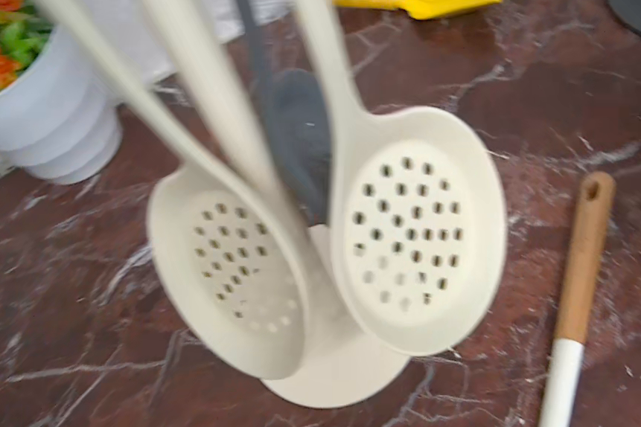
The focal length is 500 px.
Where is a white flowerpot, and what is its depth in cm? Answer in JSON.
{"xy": [50, 119], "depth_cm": 42.2}
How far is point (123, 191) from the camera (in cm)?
47.6
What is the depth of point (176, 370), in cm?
38.2
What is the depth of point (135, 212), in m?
0.461
